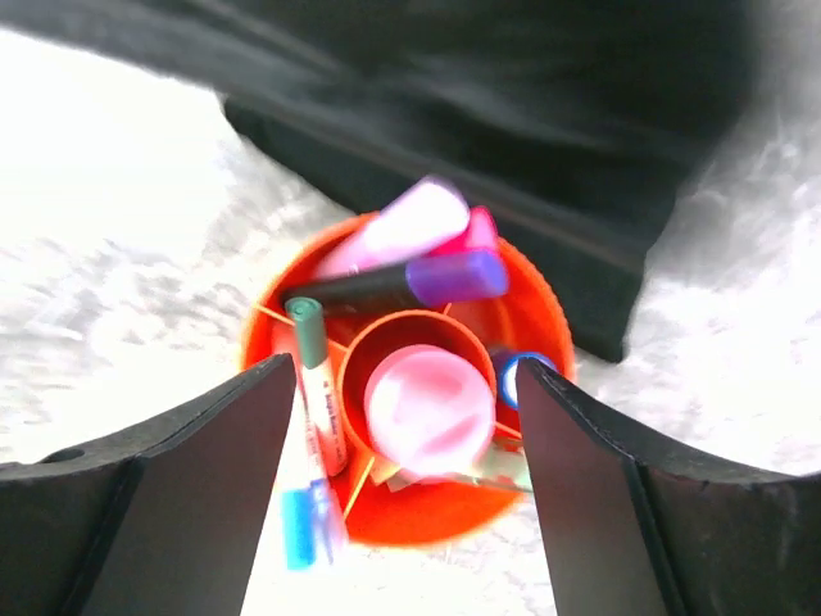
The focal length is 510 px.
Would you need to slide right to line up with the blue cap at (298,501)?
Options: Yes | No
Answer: No
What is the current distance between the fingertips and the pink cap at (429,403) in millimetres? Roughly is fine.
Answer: 24 millimetres.
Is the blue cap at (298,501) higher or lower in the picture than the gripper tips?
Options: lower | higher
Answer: lower
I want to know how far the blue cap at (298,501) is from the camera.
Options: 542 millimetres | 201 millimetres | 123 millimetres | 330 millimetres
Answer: 201 millimetres
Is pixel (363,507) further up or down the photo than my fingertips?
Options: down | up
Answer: down
